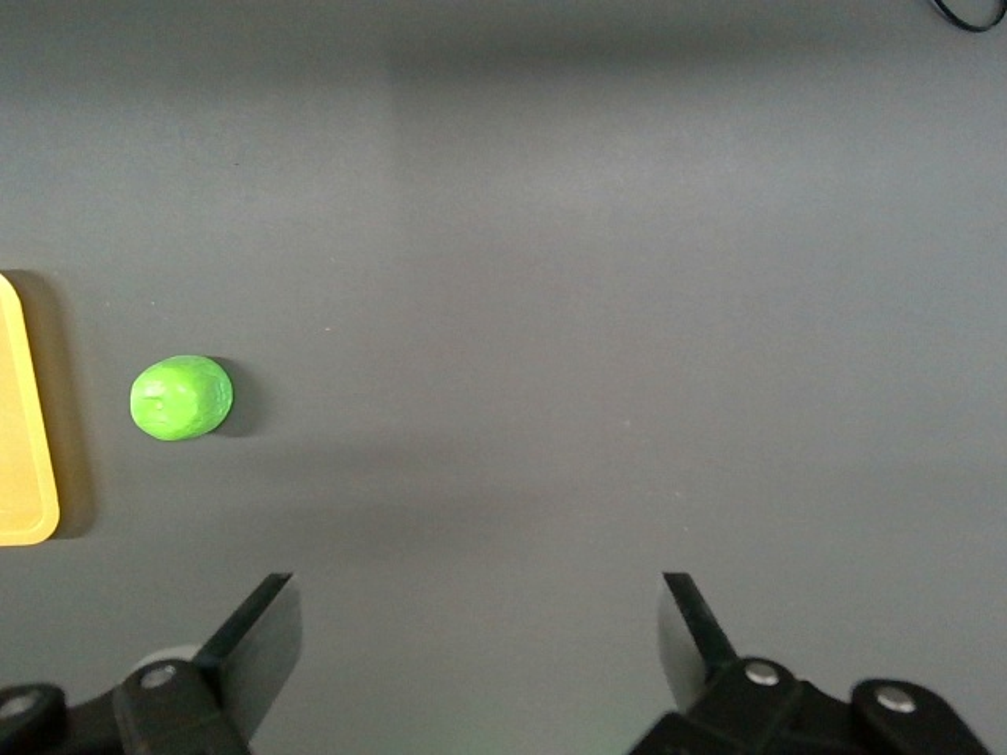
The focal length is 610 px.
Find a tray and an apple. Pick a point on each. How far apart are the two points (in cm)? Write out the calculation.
Tray: at (21, 471), depth ≈ 59.7 cm
Apple: at (183, 397), depth ≈ 51.7 cm
Difference in the image plane ≈ 21.8 cm
Depth difference = 59.7 - 51.7 = 8.0 cm
Straight-line distance = sqrt(difference in the image plane^2 + depth difference^2) = sqrt(21.8^2 + 8.0^2) = 23.2 cm
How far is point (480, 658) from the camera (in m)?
0.630
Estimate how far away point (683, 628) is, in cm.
12.5
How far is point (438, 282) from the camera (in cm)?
55.5
